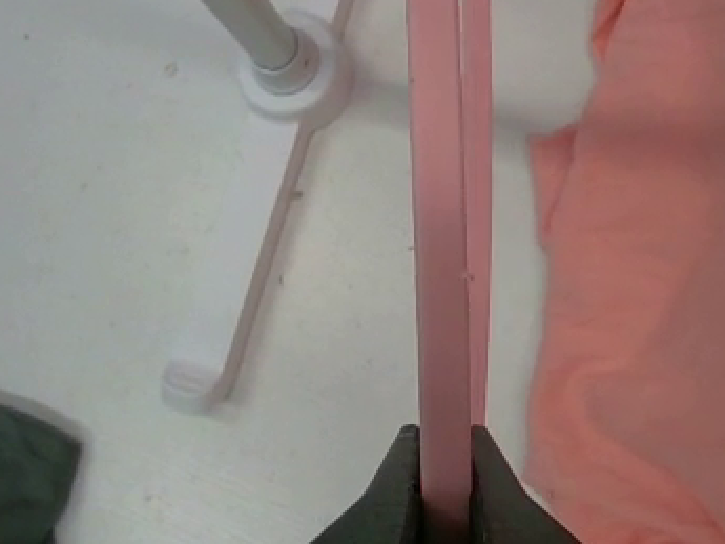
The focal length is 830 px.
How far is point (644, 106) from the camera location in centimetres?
37.6

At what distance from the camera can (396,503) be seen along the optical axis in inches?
4.14

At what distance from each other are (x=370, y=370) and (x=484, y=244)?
88 millimetres

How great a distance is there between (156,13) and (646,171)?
0.30 metres

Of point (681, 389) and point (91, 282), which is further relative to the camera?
point (91, 282)

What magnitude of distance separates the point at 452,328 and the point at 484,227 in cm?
32.5

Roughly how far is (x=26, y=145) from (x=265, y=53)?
18.3 centimetres

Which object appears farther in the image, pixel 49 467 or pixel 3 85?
pixel 3 85

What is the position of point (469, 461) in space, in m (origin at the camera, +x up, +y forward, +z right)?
(-0.025, 0.108, 0.014)

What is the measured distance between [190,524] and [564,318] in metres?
0.23

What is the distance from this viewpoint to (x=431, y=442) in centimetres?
10.9

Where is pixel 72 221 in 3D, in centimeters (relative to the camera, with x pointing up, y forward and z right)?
(2.8, 49.5, -16.4)

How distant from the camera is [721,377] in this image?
309 millimetres

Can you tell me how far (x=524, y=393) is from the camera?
41.0 centimetres

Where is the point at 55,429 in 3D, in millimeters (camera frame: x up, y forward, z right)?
(-87, 467, -166)

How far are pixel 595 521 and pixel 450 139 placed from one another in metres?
0.31

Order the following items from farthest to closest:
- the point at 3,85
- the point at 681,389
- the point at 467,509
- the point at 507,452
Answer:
the point at 3,85
the point at 507,452
the point at 681,389
the point at 467,509

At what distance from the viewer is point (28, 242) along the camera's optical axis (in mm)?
501

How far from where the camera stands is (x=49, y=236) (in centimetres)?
49.8

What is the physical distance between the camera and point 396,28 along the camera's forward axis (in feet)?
1.51

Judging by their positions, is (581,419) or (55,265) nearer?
(581,419)

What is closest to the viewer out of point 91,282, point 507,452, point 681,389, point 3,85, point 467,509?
point 467,509

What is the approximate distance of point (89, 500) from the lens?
1.527 ft
